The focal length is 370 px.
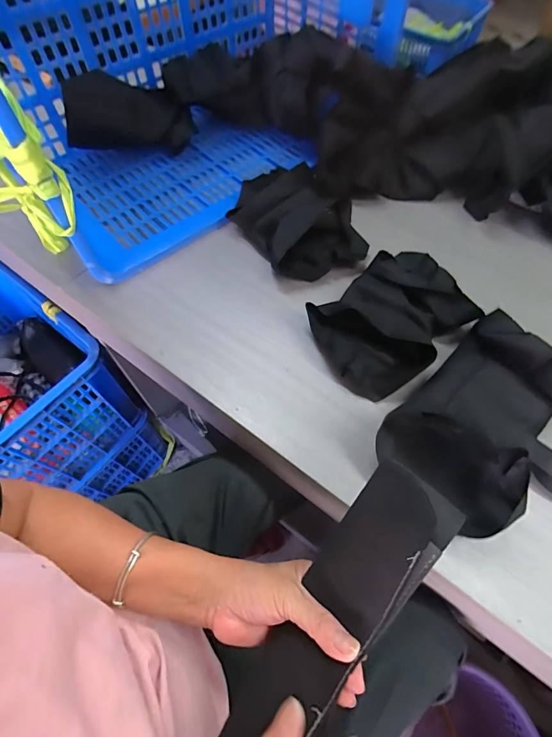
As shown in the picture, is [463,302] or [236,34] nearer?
[463,302]

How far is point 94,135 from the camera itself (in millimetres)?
625

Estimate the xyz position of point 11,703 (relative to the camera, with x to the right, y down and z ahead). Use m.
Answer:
(-0.142, 0.181, 0.200)

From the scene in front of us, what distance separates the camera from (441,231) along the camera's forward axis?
2.065 ft

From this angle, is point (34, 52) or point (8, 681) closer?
point (8, 681)

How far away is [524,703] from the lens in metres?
0.731

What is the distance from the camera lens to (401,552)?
0.859ft

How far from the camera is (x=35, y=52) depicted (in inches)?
20.45

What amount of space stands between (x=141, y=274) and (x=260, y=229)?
0.195m

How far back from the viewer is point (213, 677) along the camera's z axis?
0.388 m

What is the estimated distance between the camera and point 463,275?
0.639 meters

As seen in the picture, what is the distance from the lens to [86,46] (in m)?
0.600

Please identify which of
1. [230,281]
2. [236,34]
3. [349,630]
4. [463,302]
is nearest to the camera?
[349,630]

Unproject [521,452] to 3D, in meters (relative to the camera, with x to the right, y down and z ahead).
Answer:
(0.231, 0.078, 0.348)

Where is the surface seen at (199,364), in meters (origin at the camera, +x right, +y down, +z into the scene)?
(-0.102, -0.005, 0.495)

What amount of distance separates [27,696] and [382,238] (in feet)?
2.167

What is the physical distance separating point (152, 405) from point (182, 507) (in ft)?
1.447

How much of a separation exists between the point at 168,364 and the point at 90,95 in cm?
44.6

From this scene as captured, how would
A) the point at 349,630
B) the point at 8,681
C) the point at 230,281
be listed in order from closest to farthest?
the point at 8,681, the point at 349,630, the point at 230,281

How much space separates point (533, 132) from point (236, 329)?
1.698ft

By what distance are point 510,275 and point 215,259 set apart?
0.486m

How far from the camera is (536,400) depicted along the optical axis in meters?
0.426
